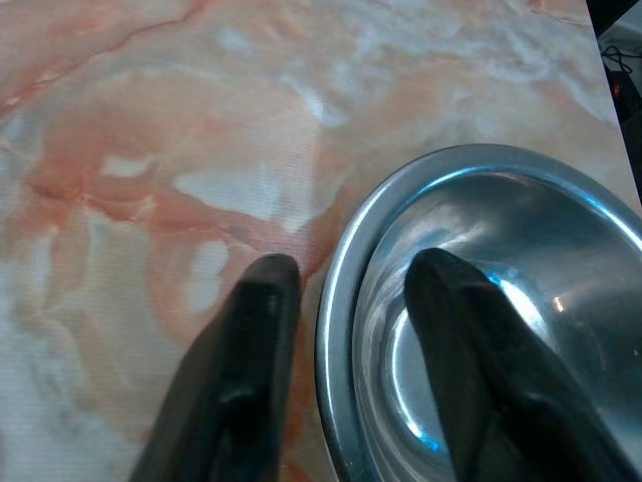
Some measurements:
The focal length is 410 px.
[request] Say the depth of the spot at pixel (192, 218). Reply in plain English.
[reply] Looks like 13.4 cm.
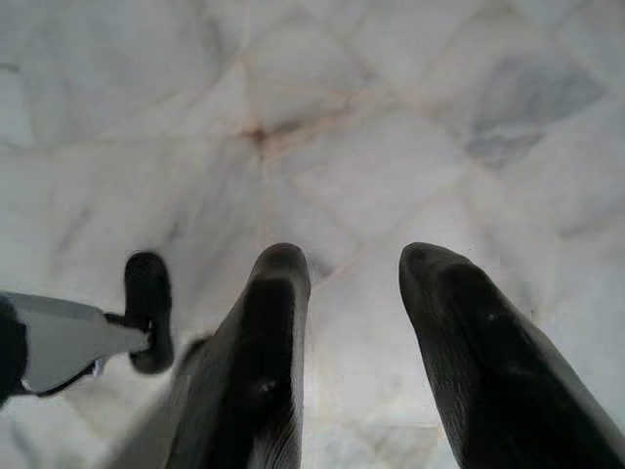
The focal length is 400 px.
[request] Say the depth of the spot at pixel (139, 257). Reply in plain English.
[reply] Looks like 56.7 cm.
